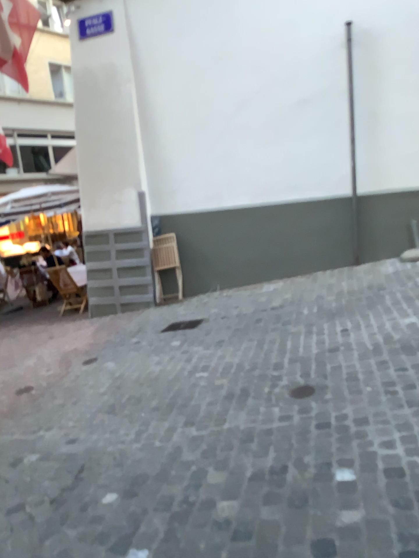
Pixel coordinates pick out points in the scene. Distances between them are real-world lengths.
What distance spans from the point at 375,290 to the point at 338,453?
9.20ft

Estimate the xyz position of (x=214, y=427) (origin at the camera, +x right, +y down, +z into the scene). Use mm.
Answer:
(33, 968, 2889)

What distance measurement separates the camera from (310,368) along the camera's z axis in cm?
340

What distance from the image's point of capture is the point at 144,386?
388 cm

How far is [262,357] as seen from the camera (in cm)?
389

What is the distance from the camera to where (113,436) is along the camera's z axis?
311 cm

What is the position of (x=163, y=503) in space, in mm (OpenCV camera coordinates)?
(-219, 1128, 2254)

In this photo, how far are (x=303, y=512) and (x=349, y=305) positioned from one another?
2.89 meters

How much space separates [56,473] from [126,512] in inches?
30.5

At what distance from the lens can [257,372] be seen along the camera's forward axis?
3580 millimetres

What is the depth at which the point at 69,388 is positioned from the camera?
169 inches

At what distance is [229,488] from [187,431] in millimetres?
696

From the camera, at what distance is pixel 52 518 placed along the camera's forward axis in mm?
2316

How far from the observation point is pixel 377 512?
1.87 metres

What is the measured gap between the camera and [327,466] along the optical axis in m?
2.24

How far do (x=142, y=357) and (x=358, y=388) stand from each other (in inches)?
95.3

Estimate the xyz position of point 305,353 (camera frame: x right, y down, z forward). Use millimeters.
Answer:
(782, 648, 3719)
